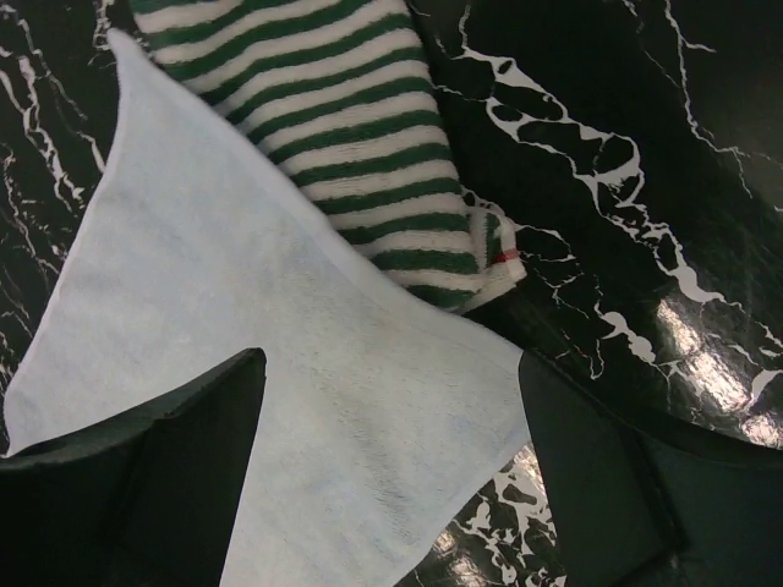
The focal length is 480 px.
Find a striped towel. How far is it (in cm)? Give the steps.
Position in the image: (322, 80)
Endpoints: (290, 177), (419, 39)
Size in the image = √((419 - 290)² + (177 - 39)²) = 189 px
Real size ≈ 8.6 cm
Depth = focal length · real size / size in the image = 480 · 8.6 / 189 = 21.8 cm
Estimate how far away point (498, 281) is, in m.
0.221
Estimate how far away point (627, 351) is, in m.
0.215
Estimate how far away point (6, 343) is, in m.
0.429
